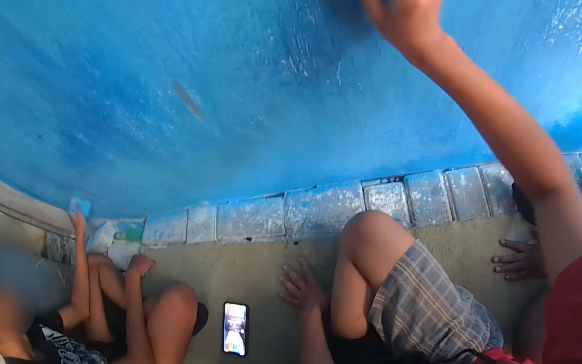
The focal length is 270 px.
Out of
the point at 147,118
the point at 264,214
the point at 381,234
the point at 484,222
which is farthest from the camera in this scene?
the point at 264,214

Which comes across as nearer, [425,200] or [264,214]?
[425,200]

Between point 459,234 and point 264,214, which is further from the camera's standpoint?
point 264,214

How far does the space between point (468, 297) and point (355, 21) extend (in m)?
0.543

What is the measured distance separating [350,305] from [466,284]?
0.291m

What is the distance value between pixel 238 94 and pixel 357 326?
0.468 meters

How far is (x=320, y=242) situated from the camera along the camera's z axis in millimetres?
656

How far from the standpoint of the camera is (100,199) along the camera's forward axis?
78.5cm

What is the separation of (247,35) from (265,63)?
2.07 inches

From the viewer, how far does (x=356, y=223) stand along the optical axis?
1.718ft

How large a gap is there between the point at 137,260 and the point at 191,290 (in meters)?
0.233

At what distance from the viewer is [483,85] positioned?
0.704 ft

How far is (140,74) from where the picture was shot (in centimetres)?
33.5

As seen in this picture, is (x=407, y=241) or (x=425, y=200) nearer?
(x=407, y=241)

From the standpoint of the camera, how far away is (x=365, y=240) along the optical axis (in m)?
0.496

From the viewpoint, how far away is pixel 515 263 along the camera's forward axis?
1.516 feet

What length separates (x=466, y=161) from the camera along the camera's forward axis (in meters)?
0.593

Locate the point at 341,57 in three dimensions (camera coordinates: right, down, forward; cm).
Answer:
(6.4, -16.8, 33.4)

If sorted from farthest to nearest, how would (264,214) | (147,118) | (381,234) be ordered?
1. (264,214)
2. (381,234)
3. (147,118)

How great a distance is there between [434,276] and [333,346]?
25.0cm

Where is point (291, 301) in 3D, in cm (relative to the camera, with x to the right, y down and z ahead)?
(-0.4, 28.7, 60.5)

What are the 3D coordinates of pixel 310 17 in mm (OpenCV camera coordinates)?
(18, -194, 277)

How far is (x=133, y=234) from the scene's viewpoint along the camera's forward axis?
3.053ft
